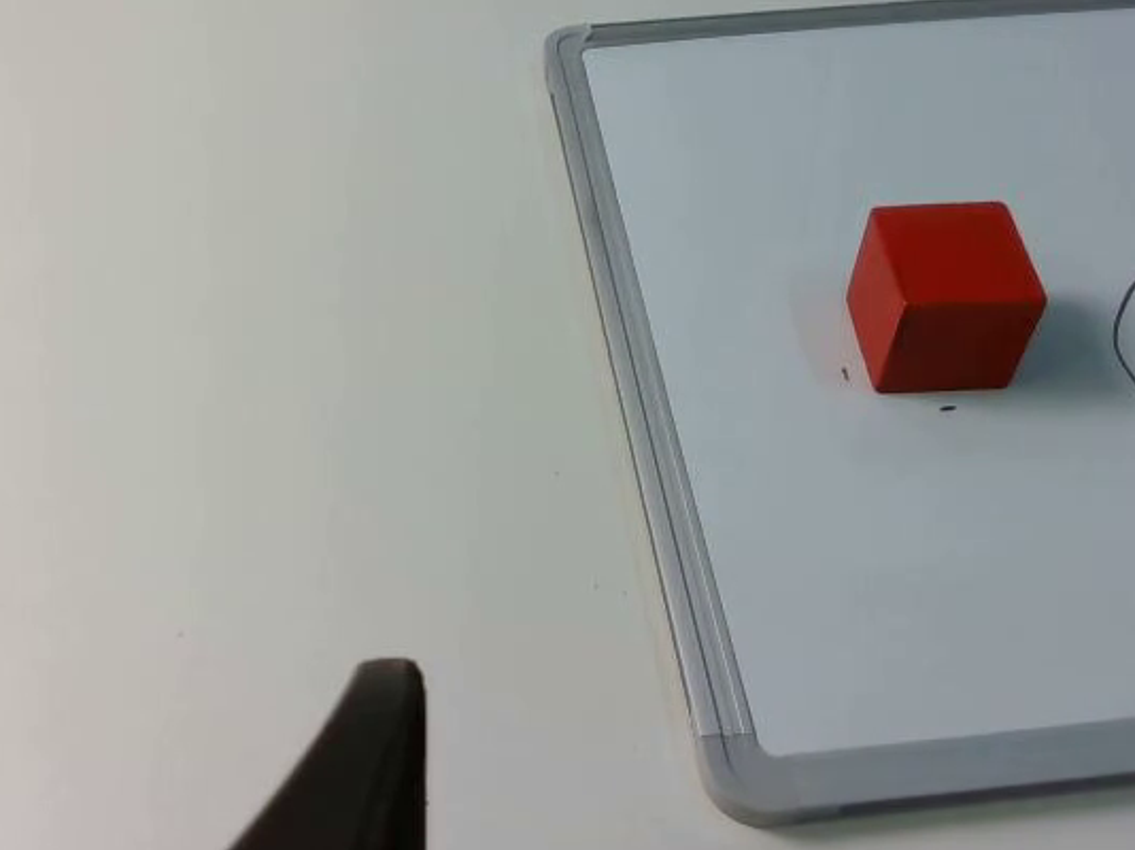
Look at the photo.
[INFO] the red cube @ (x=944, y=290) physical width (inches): 2.8
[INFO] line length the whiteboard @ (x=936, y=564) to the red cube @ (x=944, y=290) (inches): 3.6
